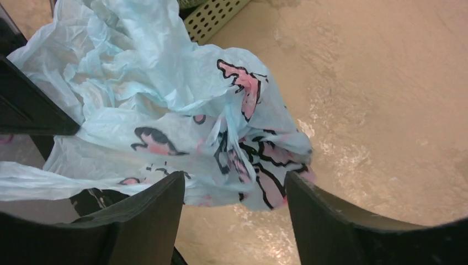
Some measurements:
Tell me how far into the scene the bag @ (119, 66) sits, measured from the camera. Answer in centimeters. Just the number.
22.3
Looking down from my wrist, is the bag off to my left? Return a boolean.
true
